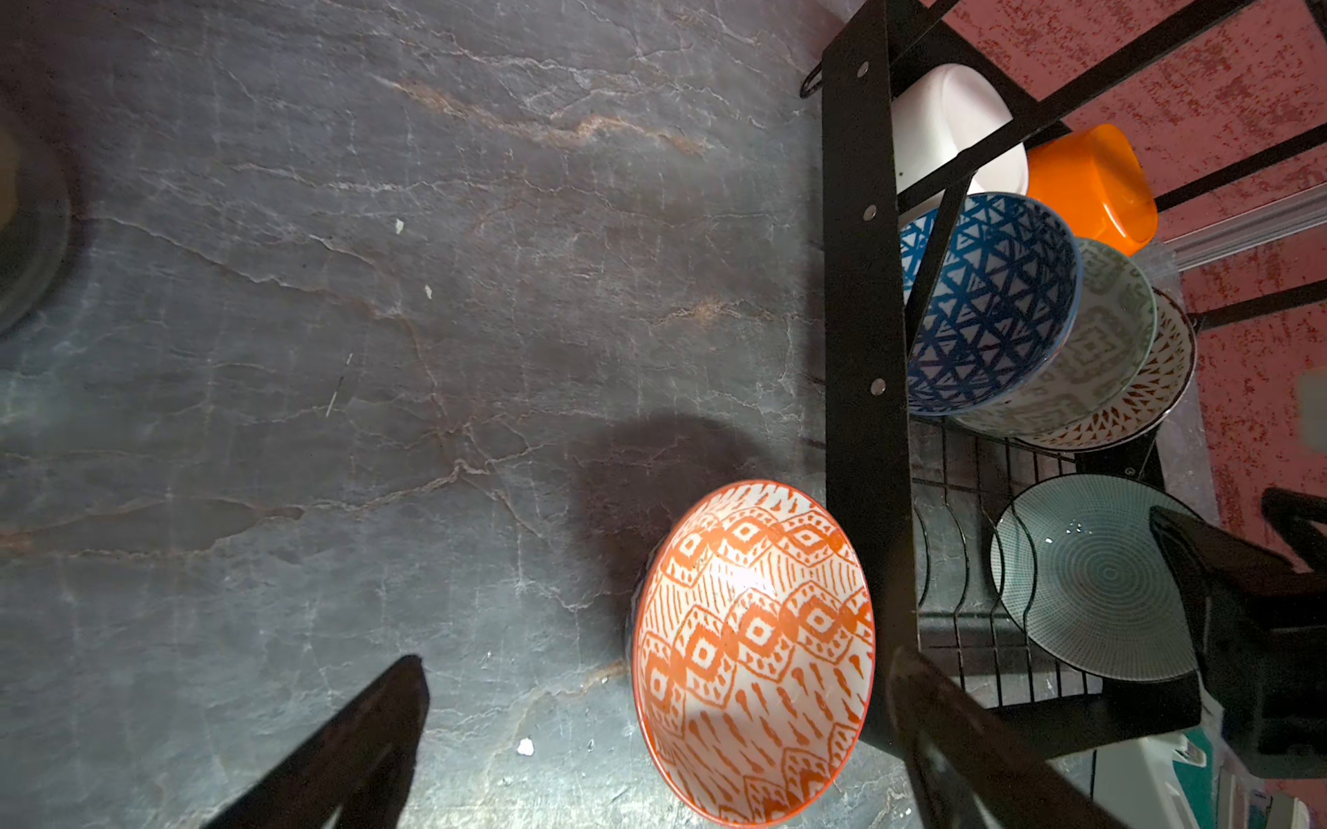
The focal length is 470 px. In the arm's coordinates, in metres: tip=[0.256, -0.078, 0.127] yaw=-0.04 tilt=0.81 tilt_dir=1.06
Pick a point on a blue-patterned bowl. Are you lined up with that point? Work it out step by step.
Blue-patterned bowl: at (997, 320)
Where the gripper would land, going straight down: (529, 604)
Error right in the picture ≈ 0.249 m
Error up in the picture ≈ 0.141 m
Picture right, in the arm's axes = (cos(yaw), sin(yaw)) = (cos(-0.04), sin(-0.04)) = (0.999, -0.040)
Picture up, in the arm's axes = (-sin(yaw), cos(yaw)) = (0.040, 0.999)
Move = error right × picture right + error up × picture up = 0.249 × (0.999, -0.040) + 0.141 × (0.040, 0.999) = (0.254, 0.131) m
Goal = tip + move = (0.256, -0.078) + (0.254, 0.131) = (0.510, 0.053) m
Length of the move = √(0.254² + 0.131²) = 0.286 m
Lined up (within 0.02 m)? 0.286 ≥ 0.02, so no
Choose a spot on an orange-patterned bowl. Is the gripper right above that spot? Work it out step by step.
Orange-patterned bowl: at (753, 631)
Where the gripper would land, going straight down: (529, 604)
Error right in the picture ≈ 0.107 m
Error up in the picture ≈ -0.017 m
Picture right, in the arm's axes = (cos(yaw), sin(yaw)) = (cos(-0.04), sin(-0.04)) = (0.999, -0.040)
Picture up, in the arm's axes = (-sin(yaw), cos(yaw)) = (0.040, 0.999)
Move = error right × picture right + error up × picture up = 0.107 × (0.999, -0.040) + (-0.017) × (0.040, 0.999) = (0.106, -0.021) m
Goal = tip + move = (0.256, -0.078) + (0.106, -0.021) = (0.362, -0.099) m
Length of the move = √(0.106² + (-0.021)²) = 0.108 m
Lined up (within 0.02 m)? 0.108 ≥ 0.02, so no
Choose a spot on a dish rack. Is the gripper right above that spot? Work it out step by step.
Dish rack: at (942, 597)
Where the gripper would land, going straight down: (529, 604)
Error right in the picture ≈ 0.251 m
Error up in the picture ≈ -0.009 m
Picture right, in the arm's axes = (cos(yaw), sin(yaw)) = (cos(-0.04), sin(-0.04)) = (0.999, -0.040)
Picture up, in the arm's axes = (-sin(yaw), cos(yaw)) = (0.040, 0.999)
Move = error right × picture right + error up × picture up = 0.251 × (0.999, -0.040) + (-0.009) × (0.040, 0.999) = (0.250, -0.019) m
Goal = tip + move = (0.256, -0.078) + (0.250, -0.019) = (0.506, -0.097) m
Length of the move = √(0.250² + (-0.019)²) = 0.251 m
Lined up (within 0.02 m)? 0.251 ≥ 0.02, so no
